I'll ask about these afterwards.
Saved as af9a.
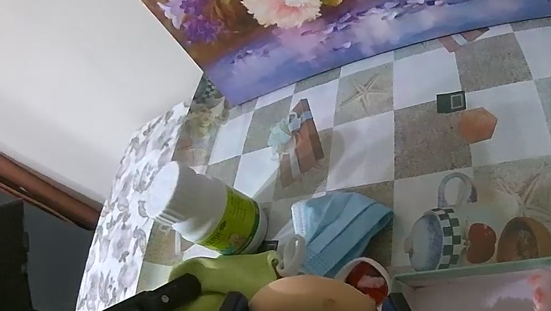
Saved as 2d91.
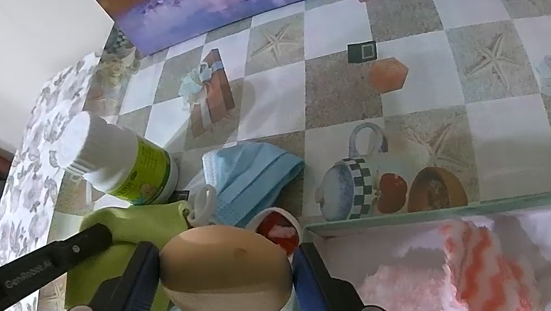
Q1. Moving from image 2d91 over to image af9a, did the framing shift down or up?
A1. up

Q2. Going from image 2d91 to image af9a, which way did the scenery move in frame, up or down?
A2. down

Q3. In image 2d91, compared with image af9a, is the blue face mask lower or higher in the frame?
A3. higher

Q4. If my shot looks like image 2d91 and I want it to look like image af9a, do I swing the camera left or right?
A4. left

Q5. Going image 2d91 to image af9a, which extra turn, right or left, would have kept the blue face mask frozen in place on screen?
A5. right

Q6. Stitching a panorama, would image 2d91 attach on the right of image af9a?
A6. yes

